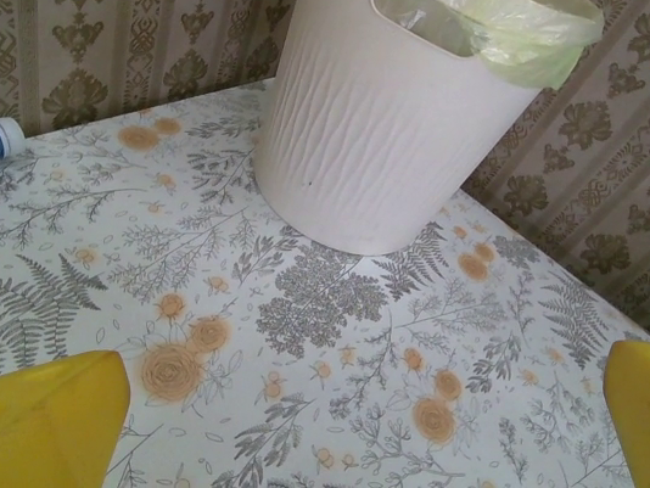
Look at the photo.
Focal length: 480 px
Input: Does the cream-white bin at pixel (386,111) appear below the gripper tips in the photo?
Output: No.
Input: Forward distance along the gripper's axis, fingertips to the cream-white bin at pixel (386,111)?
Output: 11.9 inches.
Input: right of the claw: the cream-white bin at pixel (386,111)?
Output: Yes.
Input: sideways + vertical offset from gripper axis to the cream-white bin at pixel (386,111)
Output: 0.9 inches to the right; 1.3 inches down.
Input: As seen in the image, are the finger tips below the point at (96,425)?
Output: No.
